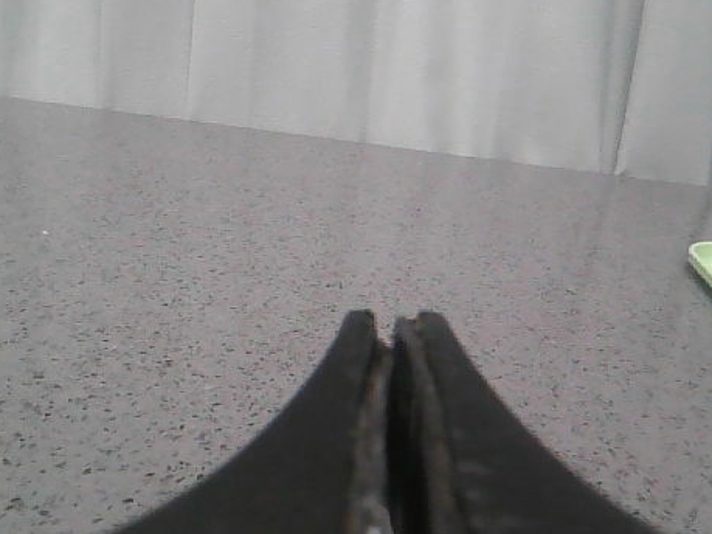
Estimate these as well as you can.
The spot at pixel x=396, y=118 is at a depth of 762 mm.
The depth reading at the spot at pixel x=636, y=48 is 722 mm.
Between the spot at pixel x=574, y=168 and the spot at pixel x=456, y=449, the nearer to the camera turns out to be the spot at pixel x=456, y=449.
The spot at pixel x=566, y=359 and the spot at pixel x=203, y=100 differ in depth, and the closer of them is the spot at pixel x=566, y=359.
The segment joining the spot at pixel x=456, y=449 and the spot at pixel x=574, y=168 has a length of 733 mm.
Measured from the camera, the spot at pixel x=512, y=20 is 716 mm away.
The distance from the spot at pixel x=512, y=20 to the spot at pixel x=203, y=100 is 317 mm.
